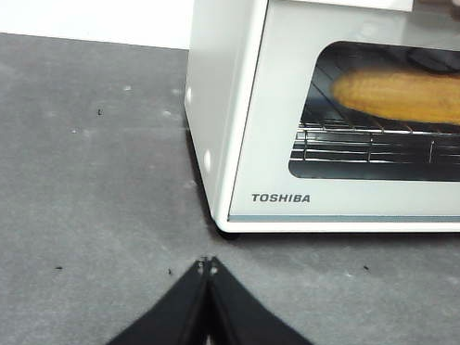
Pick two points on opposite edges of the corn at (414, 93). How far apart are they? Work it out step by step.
Actual size ≈ 3.0 cm
Endpoints: (413, 121), (416, 73)
Apparent size = √((416 - 413)² + (121 - 73)²) = 48 px
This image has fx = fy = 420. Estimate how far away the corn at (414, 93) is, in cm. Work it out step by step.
Depth = focal length · actual size / apparent size = 420 · 3.0 / 48 = 26.2 cm
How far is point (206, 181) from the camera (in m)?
0.312
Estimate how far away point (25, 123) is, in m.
0.430
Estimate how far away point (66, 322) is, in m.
0.244
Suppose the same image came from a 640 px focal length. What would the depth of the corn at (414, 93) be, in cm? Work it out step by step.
Depth = focal length · actual size / apparent size = 640 · 3.0 / 48 = 40.0 cm
